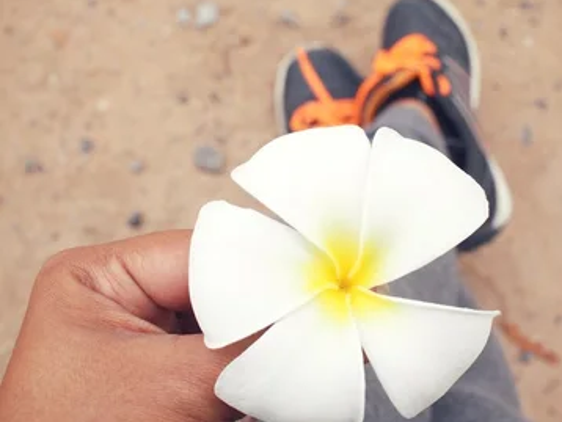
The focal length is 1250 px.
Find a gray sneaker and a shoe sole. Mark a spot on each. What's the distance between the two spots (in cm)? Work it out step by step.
Gray sneaker: at (440, 85), depth ≈ 120.6 cm
Shoe sole: at (474, 102), depth ≈ 125.6 cm
Offset across the image ≈ 4.2 cm
Depth offset = 125.6 − 120.6 = 5.0 cm
Straight-line distance = √(offset across the image² + depth offset²) = √(4.2² + 5.0²) = 6.5 cm
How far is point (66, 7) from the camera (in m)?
1.262
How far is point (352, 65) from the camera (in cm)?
129.1
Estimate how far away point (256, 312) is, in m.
0.644
